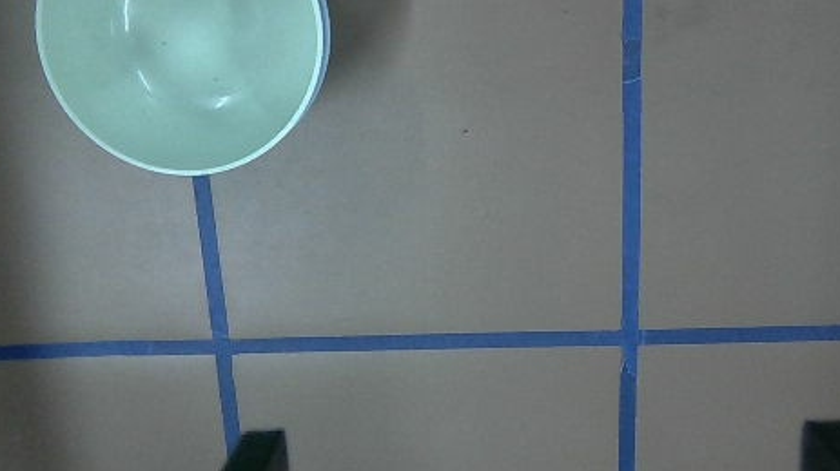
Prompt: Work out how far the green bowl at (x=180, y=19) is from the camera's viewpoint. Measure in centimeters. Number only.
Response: 45.4

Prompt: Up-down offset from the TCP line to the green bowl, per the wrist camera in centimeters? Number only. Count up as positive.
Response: 9.0

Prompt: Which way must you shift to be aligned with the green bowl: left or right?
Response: left

